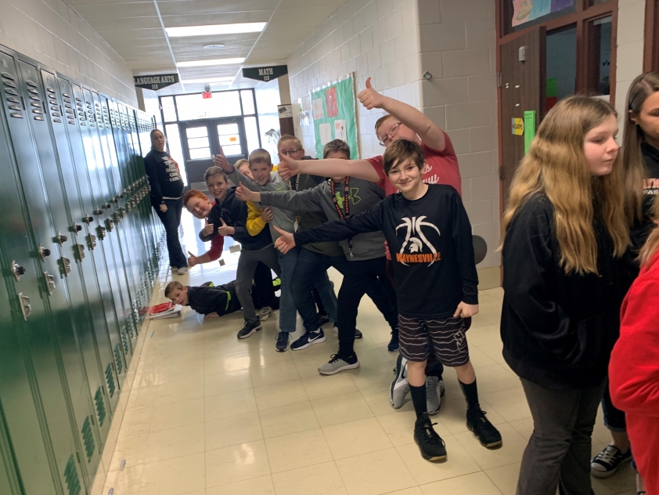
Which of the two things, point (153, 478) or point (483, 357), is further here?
point (483, 357)

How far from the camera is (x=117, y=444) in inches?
104

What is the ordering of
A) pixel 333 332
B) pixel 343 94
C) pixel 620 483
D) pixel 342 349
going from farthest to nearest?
pixel 343 94, pixel 333 332, pixel 342 349, pixel 620 483

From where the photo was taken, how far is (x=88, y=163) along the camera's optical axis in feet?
10.0

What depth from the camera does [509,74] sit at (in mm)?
3861

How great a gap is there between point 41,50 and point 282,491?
9.62ft

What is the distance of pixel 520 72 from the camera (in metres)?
3.66

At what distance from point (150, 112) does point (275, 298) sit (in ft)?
28.7

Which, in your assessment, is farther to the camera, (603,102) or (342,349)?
(342,349)

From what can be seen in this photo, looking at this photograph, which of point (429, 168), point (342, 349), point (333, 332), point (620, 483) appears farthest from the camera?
point (333, 332)

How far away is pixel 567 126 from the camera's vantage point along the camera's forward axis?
1.45 m

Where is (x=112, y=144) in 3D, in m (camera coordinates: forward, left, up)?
(4.07, 1.69, 0.80)

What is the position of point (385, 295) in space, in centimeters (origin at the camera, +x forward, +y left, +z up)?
(316, -34, -29)

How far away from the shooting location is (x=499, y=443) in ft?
7.57

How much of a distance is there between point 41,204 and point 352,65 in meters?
4.23

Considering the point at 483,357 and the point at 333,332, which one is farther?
the point at 333,332

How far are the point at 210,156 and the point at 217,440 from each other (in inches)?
587

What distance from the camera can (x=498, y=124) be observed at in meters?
4.18

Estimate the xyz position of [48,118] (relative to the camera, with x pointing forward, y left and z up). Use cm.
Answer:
(233, 126, 58)

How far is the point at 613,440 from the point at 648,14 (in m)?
2.02

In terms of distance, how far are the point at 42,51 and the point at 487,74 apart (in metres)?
3.15

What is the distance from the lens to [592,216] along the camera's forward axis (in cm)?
149

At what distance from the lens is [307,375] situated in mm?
3214
